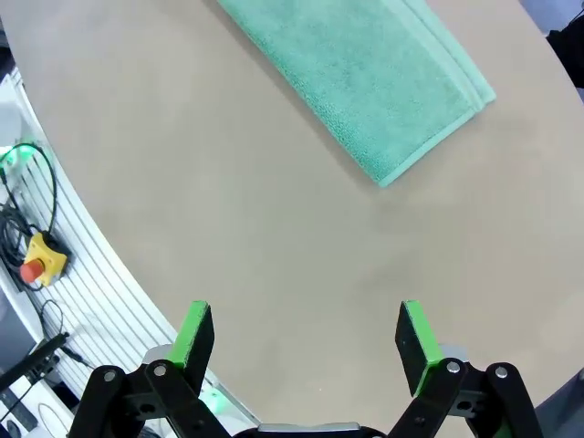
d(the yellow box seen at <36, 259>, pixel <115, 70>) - 390 millimetres
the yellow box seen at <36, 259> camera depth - 484 millimetres
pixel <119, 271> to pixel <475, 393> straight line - 591 millimetres
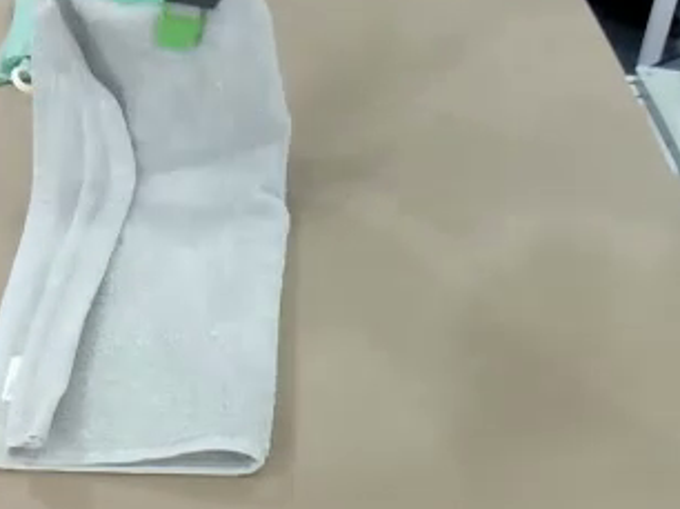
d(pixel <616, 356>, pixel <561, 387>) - 44 millimetres
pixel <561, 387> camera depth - 426 millimetres
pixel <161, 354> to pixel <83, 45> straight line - 192 millimetres
